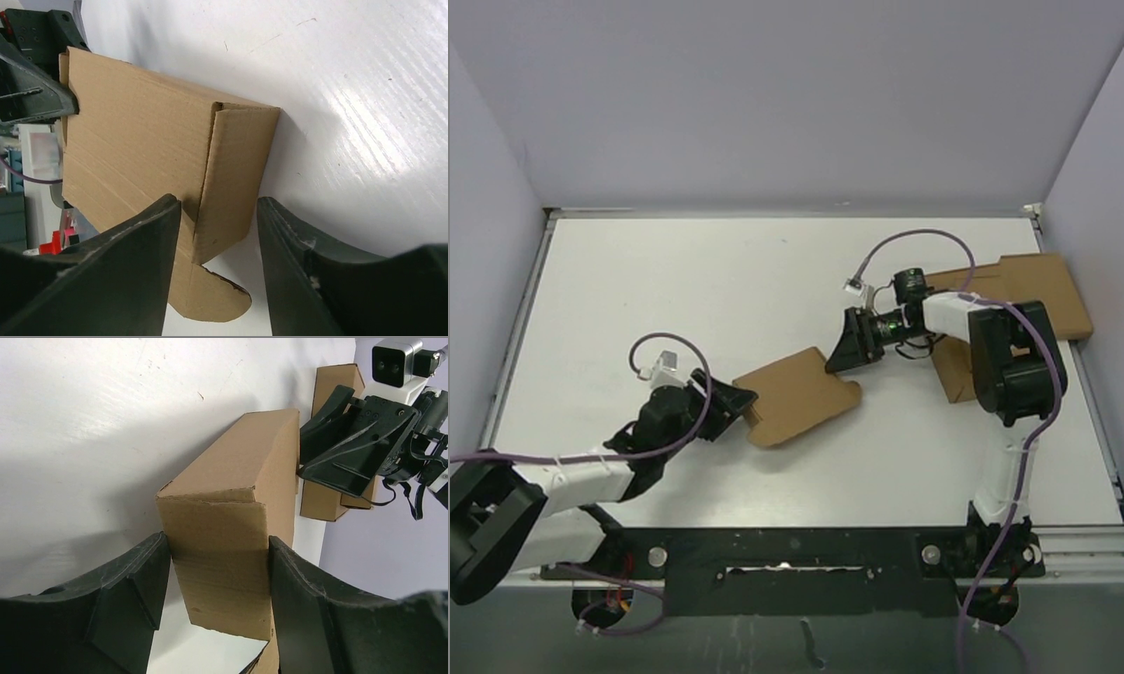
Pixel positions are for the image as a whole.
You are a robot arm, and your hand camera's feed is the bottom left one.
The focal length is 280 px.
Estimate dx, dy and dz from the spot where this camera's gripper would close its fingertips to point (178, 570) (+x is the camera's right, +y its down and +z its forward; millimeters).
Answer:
(-22, 18, 2)

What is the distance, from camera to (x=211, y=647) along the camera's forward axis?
28.9cm

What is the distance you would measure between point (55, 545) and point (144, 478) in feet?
0.21

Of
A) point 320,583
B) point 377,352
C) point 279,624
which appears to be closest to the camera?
point 320,583

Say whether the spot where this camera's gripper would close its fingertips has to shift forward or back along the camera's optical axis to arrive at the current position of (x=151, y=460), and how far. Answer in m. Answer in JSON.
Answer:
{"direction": "forward", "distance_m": 0.031}

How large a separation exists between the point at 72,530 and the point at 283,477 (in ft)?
0.46

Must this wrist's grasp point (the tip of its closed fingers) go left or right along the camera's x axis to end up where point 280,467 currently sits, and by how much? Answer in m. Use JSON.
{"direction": "right", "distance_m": 0.042}

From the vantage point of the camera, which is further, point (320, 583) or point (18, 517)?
point (18, 517)

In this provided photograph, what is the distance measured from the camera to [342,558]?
0.74m

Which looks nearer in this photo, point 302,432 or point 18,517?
point 18,517

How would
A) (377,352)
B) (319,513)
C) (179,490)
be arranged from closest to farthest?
(179,490), (377,352), (319,513)

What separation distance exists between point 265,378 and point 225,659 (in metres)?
0.33

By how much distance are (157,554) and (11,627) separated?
0.08 meters

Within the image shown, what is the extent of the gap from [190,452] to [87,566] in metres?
0.11

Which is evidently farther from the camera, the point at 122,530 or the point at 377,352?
the point at 377,352

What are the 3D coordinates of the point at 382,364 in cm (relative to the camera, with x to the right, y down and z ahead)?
(16.6, -15.4, 29.0)

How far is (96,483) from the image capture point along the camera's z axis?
150 mm

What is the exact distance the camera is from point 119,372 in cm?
15.1

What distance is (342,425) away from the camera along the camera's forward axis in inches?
12.80

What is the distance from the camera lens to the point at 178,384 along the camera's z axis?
0.19 meters

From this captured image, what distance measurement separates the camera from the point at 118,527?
167mm

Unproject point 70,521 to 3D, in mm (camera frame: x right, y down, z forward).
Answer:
(-81, 7, 140)

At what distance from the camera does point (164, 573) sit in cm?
13.4

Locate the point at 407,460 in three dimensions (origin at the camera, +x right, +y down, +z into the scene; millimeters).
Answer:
(221, -59, 332)

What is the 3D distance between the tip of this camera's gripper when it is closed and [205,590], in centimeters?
3.1

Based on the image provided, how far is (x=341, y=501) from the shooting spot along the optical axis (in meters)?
0.49

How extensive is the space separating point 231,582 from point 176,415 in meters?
0.12
